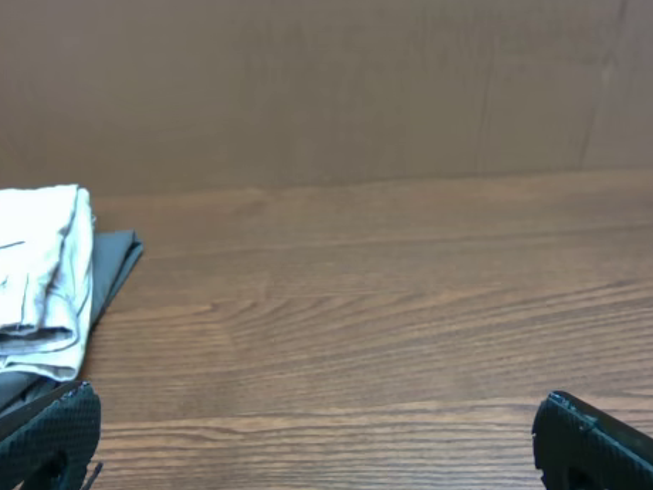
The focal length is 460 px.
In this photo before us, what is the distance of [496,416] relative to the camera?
0.287m

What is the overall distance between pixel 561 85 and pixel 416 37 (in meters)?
0.192

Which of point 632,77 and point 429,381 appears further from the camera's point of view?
point 632,77

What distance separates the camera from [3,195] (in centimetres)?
43.9

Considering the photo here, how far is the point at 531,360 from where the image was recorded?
328 mm

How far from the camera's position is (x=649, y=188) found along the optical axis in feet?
1.848

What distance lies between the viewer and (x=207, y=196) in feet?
1.937

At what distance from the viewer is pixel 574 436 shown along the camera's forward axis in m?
0.082

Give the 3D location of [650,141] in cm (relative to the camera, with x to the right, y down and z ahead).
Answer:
(42.5, -13.6, 60.2)

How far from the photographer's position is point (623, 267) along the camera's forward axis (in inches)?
16.56

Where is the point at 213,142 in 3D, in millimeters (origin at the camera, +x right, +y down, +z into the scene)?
(-141, -128, 574)

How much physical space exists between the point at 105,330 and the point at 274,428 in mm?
176

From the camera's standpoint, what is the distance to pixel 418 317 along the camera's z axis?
372mm

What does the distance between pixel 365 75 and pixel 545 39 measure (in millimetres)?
211

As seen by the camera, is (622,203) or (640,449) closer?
(640,449)

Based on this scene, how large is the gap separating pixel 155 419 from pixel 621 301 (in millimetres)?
368

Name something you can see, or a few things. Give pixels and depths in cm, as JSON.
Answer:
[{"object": "brown wall", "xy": [320, 74], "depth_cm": 53.6}]

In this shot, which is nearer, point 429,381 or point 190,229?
point 429,381
